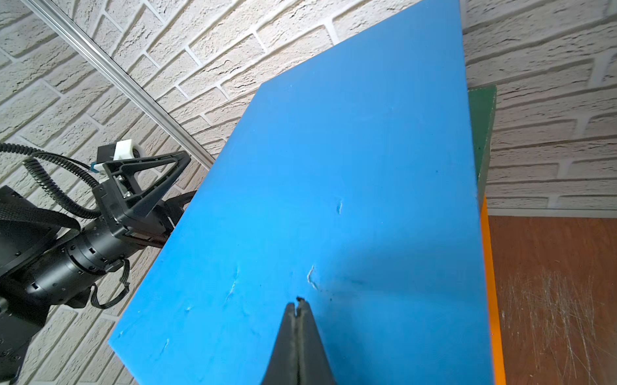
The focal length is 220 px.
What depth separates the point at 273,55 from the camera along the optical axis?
0.431m

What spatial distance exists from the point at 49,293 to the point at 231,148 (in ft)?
0.799

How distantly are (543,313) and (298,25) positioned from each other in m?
0.632

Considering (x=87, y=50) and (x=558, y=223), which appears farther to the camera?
(x=87, y=50)

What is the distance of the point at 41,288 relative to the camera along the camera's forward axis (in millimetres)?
224

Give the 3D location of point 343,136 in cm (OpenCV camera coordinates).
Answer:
(2.5, -3.8, 16.1)

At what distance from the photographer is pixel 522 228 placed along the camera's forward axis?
1.608ft

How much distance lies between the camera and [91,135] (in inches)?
22.15

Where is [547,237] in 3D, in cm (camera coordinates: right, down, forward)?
(48.1, 8.4, 46.2)

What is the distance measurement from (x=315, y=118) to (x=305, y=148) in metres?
0.035

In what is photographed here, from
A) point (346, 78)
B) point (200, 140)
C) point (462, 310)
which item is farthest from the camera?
point (200, 140)

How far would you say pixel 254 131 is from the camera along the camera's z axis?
25.6 centimetres

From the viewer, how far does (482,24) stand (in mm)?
290

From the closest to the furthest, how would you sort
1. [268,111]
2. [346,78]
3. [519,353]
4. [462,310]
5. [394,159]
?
[462,310]
[394,159]
[346,78]
[268,111]
[519,353]

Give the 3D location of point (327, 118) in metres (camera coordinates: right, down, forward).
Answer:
(0.015, -0.059, 0.187)

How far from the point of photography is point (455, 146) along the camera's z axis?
11.1 cm

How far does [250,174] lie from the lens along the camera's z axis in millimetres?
204

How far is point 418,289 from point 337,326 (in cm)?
3.5

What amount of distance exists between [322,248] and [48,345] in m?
0.771

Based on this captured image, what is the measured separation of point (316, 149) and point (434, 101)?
0.264 feet

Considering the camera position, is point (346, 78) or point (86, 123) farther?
point (86, 123)

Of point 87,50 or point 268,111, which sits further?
point 87,50

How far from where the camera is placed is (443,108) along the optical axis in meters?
0.128
